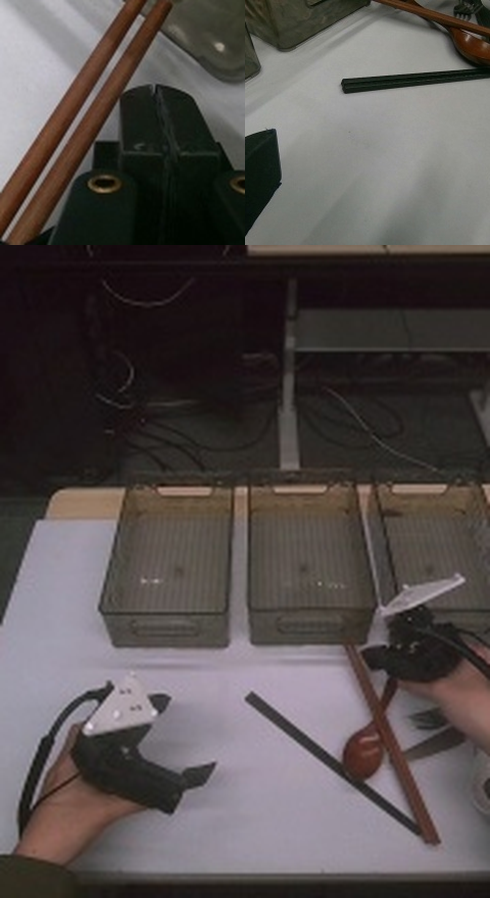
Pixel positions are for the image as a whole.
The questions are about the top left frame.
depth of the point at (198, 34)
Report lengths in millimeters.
112 mm from the camera.

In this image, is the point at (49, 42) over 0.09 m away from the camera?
yes

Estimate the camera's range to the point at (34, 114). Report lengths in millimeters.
122 mm or so.

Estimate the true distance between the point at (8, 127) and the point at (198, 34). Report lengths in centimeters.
About 6.2 cm, straight-line.

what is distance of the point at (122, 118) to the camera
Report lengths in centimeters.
Roughly 8.4 cm.

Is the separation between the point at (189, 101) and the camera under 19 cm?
yes

